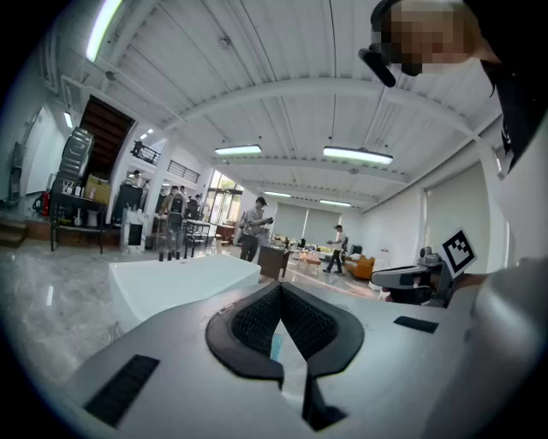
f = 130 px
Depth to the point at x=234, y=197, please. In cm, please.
I'd estimate 543.0cm.
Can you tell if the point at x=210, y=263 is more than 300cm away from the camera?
No.
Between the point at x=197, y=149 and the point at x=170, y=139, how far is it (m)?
Straight line: 0.832m.
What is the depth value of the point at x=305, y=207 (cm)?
Around 531.7cm.
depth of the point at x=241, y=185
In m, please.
The camera is 5.305m from the point at x=241, y=185.
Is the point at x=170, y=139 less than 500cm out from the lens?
Yes.
